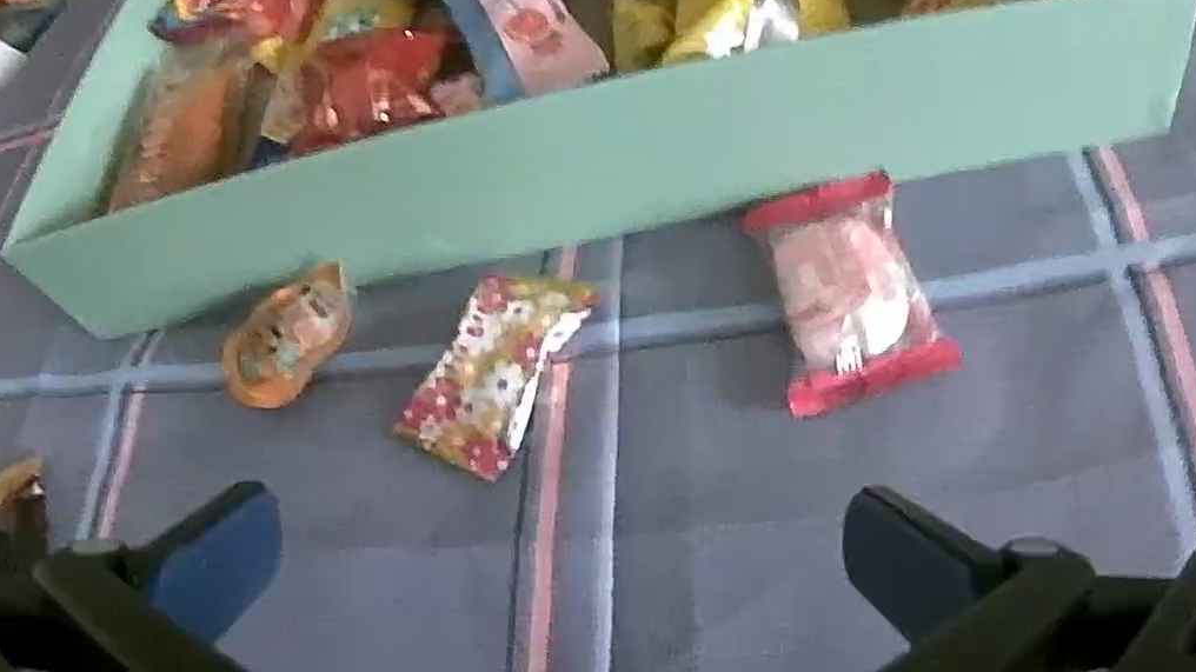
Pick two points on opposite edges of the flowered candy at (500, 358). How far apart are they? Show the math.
True span ≈ 5.6 cm
Edge pixels: (444, 459), (545, 278)
Span in pixels = √((545 − 444)² + (459 − 278)²) = 207 px
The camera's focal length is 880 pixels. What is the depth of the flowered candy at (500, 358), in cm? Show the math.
Distance from the camera = focal length × true span ÷ span in pixels = 880 × 5.6 ÷ 207 = 23.8 cm
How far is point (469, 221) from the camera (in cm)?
25.1
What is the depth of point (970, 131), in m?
0.219
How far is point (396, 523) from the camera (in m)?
0.223
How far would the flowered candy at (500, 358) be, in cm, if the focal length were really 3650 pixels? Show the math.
Distance from the camera = focal length × true span ÷ span in pixels = 3650 × 5.6 ÷ 207 = 98.7 cm
